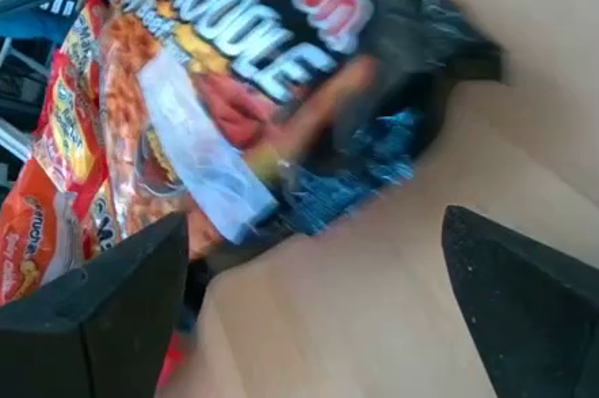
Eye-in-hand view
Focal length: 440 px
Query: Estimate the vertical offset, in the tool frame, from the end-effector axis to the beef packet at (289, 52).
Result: up 40 millimetres
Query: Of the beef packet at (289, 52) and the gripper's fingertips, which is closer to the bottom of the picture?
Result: the gripper's fingertips
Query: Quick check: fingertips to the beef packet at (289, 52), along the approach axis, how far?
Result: 21 millimetres
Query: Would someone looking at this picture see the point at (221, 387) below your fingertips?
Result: yes
